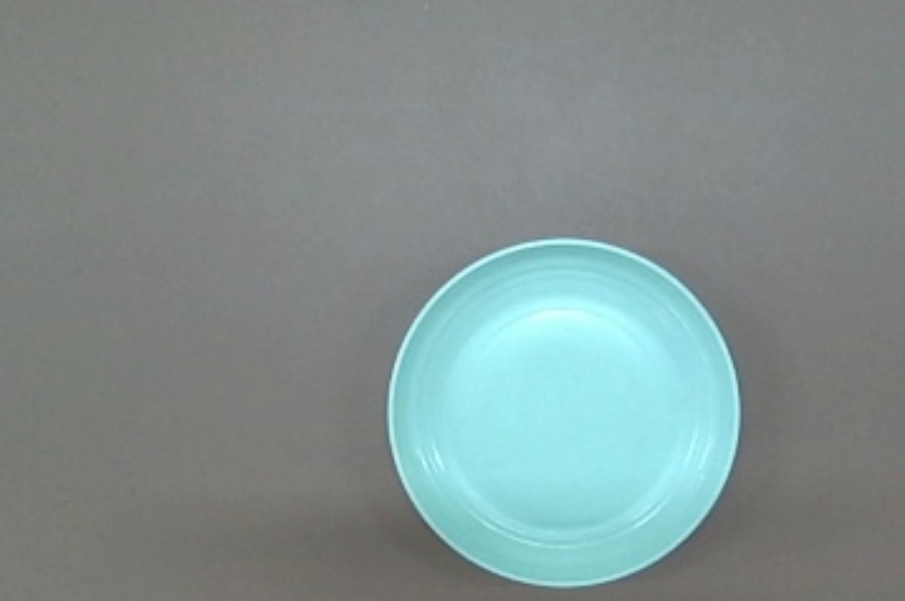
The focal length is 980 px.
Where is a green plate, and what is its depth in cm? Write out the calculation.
Pixel: (564, 405)
Edge pixels: (390, 412), (739, 412)
Span in the image = 739 - 390 = 349 px
True span ~ 19.6 cm
Distance = focal length * true span / span in the image = 980 * 19.6 / 349 = 55.0 cm
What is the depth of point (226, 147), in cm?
55.7
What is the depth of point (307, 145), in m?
0.56
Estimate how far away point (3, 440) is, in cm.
58.5
